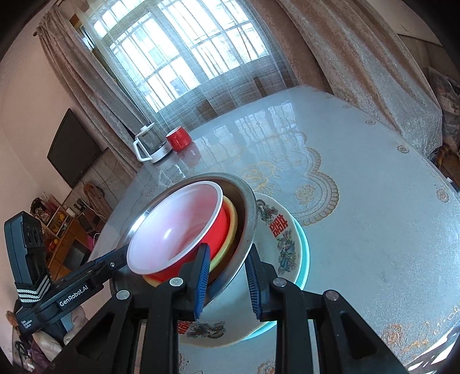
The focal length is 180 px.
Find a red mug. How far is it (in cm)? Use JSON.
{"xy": [179, 139], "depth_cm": 67.4}
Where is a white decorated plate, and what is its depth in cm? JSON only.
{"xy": [227, 320], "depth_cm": 13.5}
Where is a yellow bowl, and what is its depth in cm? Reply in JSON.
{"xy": [230, 211], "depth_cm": 14.3}
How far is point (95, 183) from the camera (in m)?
1.630
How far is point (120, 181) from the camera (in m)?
1.606
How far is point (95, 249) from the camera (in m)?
0.513
